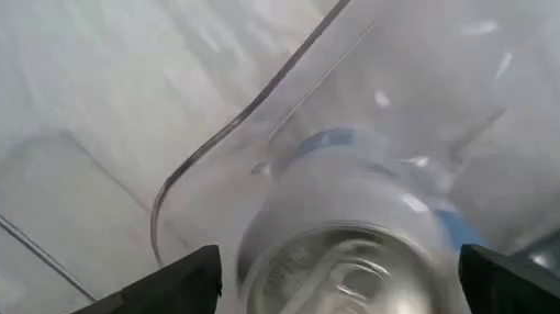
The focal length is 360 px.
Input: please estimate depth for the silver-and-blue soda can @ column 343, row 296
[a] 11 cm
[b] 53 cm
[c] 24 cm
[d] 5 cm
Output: [a] 11 cm
